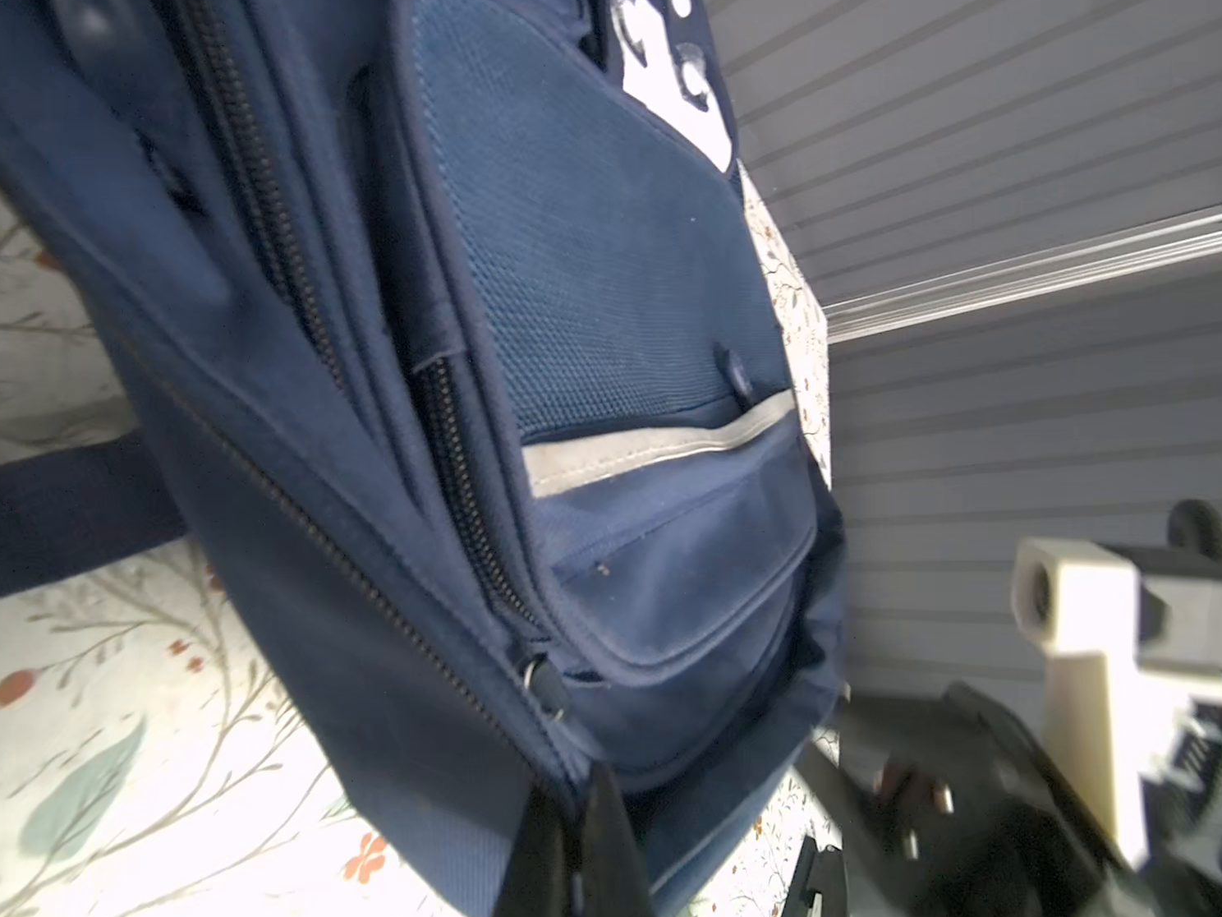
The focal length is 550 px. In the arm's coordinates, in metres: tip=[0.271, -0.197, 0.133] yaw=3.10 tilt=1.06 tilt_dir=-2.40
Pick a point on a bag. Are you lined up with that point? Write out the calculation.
Bag: at (411, 263)
Going straight down, the gripper lands at: (249, 714)
Offset right in the image ≈ -0.031 m, after correcting for the viewing angle (in raw pixels, the point is right of the landing spot)
Offset up in the image ≈ 0.082 m
Image right, in the arm's axes = (cos(yaw), sin(yaw)) = (cos(3.10), sin(3.10)) = (-0.999, 0.042)
Image up, in the arm's axes = (-sin(yaw), cos(yaw)) = (-0.042, -0.999)
Move = offset right · image right + offset up · image up = -0.031 · (-0.999, 0.042) + 0.082 · (-0.042, -0.999) = (0.028, -0.083) m
Goal = tip + move = (0.271, -0.197) + (0.028, -0.083) = (0.299, -0.280) m
Distance to move = √(0.028² + (-0.083)²) = 0.088 m
Lined up (within 0.02 m)? 0.088 ≥ 0.02, so no
